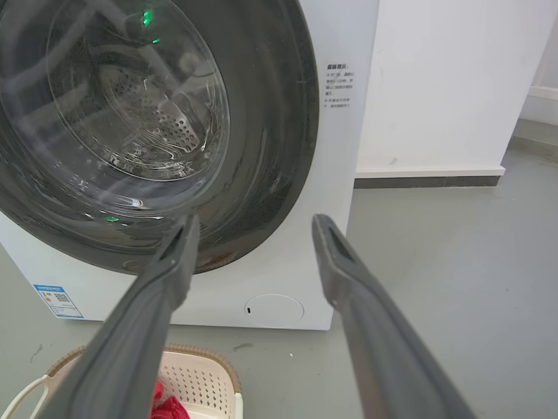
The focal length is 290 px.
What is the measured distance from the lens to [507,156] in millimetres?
1241

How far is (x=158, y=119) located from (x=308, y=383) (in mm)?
519

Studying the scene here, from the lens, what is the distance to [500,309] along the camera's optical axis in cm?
66.1

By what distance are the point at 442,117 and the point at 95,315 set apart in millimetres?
1087

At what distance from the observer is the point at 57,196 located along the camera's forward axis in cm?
39.3

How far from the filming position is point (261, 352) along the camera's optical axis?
579mm

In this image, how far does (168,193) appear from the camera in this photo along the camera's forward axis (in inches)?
16.62

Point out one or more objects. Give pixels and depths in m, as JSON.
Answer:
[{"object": "basket", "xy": [197, 375], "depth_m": 0.451}]

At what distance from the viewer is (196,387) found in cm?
46.9

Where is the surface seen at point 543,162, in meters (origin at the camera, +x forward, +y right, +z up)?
(1.194, 1.036, 0.184)

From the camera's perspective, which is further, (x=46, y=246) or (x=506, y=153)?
(x=506, y=153)

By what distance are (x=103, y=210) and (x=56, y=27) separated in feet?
0.801

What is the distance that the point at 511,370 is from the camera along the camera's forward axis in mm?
554

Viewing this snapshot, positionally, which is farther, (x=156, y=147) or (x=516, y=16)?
(x=516, y=16)

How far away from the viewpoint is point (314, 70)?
0.271 m

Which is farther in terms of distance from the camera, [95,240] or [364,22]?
[95,240]

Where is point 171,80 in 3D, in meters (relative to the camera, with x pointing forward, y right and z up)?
(0.350, -0.136, 0.164)

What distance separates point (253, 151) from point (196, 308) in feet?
1.233
